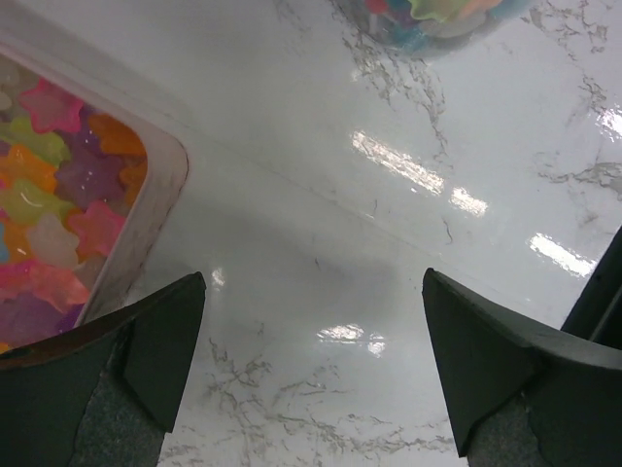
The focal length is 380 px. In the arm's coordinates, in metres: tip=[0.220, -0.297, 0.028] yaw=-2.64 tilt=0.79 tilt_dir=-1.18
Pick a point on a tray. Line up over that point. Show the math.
Tray: pixel (167, 185)
Spot straight below the gripper: (308, 273)
Offset right in the picture ≈ -0.051 m
Offset up in the picture ≈ 0.037 m
Picture right, in the arm's axes = (cos(yaw), sin(yaw)) = (cos(-2.64), sin(-2.64)) = (-0.877, -0.481)
Picture up, in the arm's axes = (-sin(yaw), cos(yaw)) = (0.481, -0.877)
Move = offset right × picture right + offset up × picture up = -0.051 × (-0.877, -0.481) + 0.037 × (0.481, -0.877) = (0.063, -0.008) m
New position = tip + move = (0.220, -0.297) + (0.063, -0.008) = (0.283, -0.305) m
Distance to move = √(0.063² + (-0.008)²) = 0.064 m
Lined up already (within 0.02 m)? 0.064 ≥ 0.02, so no
